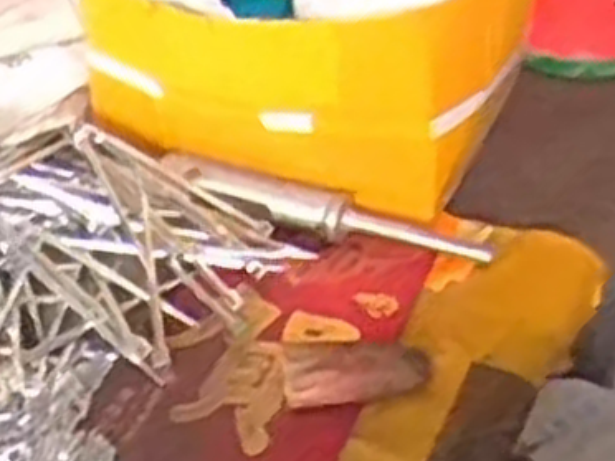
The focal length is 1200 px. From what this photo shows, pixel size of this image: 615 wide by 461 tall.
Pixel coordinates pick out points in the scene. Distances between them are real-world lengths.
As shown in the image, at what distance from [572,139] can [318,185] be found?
0.491ft

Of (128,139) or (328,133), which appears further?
(128,139)

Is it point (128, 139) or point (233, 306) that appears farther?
point (128, 139)

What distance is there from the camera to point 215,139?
18.52 inches

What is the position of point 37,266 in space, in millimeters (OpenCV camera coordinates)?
(-101, 14, 445)

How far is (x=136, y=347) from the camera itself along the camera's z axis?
0.42 metres

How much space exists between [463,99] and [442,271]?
6.6 centimetres

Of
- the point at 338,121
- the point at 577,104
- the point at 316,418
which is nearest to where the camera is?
the point at 316,418

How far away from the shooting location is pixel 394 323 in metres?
0.43

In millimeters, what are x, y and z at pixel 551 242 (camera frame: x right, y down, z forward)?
(92, 4, 455)

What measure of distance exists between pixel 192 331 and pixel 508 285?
0.12 meters

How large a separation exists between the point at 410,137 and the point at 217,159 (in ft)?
0.26

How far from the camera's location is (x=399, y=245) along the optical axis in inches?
18.05

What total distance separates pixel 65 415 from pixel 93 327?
0.04 meters

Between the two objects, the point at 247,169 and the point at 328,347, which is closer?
the point at 328,347

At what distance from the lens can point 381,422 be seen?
1.315 ft

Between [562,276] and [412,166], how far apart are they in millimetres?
69

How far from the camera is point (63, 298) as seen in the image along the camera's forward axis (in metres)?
0.44

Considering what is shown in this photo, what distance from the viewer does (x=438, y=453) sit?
393 millimetres

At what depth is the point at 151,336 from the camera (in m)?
0.43

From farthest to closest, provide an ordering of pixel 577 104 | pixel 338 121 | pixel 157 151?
pixel 577 104
pixel 157 151
pixel 338 121

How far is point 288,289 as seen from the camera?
0.45 m

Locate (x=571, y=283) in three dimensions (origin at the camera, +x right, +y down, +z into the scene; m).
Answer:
(0.097, 0.019, 0.446)
